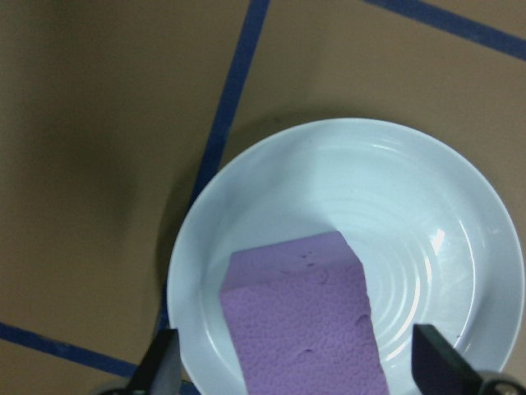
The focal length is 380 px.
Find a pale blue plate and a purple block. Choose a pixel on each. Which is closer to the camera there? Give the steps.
Pale blue plate: at (402, 206), depth ≈ 21.2 cm
Purple block: at (300, 322), depth ≈ 16.1 cm
Depths: 16.1 < 21.2
Closer to the camera: purple block
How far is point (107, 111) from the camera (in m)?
0.216
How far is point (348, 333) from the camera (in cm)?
16.0
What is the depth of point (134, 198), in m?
0.222
